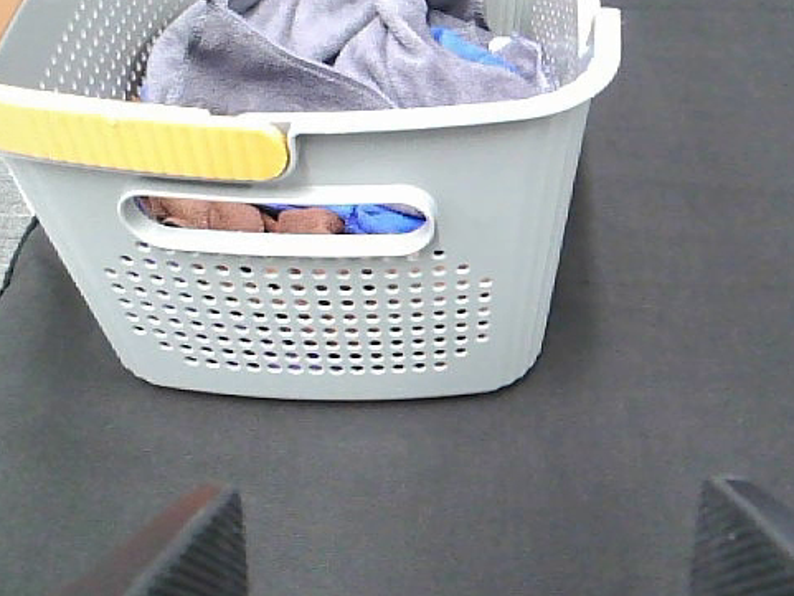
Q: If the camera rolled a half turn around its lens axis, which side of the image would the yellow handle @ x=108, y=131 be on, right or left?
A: right
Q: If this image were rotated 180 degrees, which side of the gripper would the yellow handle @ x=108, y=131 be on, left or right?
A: right
